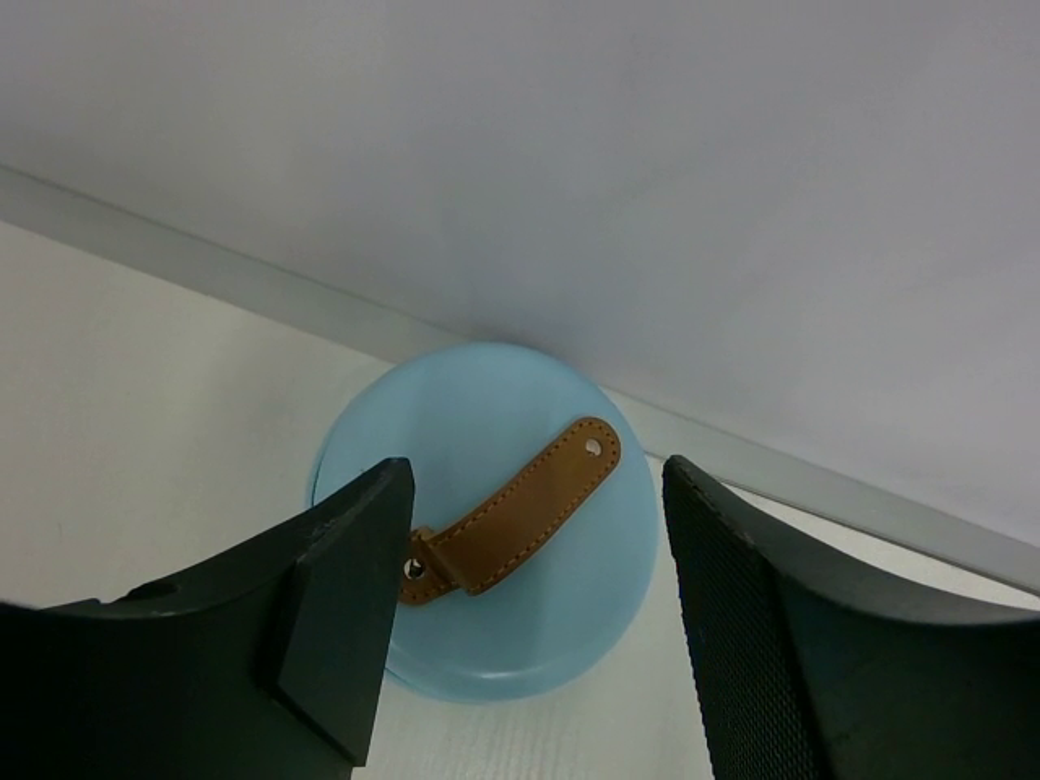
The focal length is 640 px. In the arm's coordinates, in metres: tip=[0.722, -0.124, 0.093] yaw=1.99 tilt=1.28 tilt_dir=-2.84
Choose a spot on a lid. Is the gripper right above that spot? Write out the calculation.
Lid: pixel (472, 410)
Where the gripper would land: (496, 496)
Gap right in the image ≈ -0.004 m
Gap up in the image ≈ 0.028 m
Image right, in the arm's axes = (cos(yaw), sin(yaw)) = (cos(1.99), sin(1.99)) = (-0.407, 0.913)
Image up, in the arm's axes = (-sin(yaw), cos(yaw)) = (-0.913, -0.407)
Move = gap right × image right + gap up × image up = -0.004 × (-0.407, 0.913) + 0.028 × (-0.913, -0.407) = (-0.024, -0.015) m
Target = tip + move = (0.722, -0.124) + (-0.024, -0.015) = (0.698, -0.139) m
Distance to move = √((-0.024)² + (-0.015)²) = 0.028 m
Lined up (within 0.02 m)? 0.028 ≥ 0.02, so no
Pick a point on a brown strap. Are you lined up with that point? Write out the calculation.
Brown strap: pixel (478, 551)
Where the gripper would land: (496, 496)
Gap right in the image ≈ -0.005 m
Gap up in the image ≈ -0.015 m
Image right, in the arm's axes = (cos(yaw), sin(yaw)) = (cos(1.99), sin(1.99)) = (-0.407, 0.913)
Image up, in the arm's axes = (-sin(yaw), cos(yaw)) = (-0.913, -0.407)
Move = gap right × image right + gap up × image up = -0.005 × (-0.407, 0.913) + (-0.015) × (-0.913, -0.407) = (0.016, 0.002) m
Target = tip + move = (0.722, -0.124) + (0.016, 0.002) = (0.738, -0.122) m
Distance to move = √(0.016² + 0.002²) = 0.016 m
Lined up (within 0.02 m)? 0.016 < 0.02, so yes
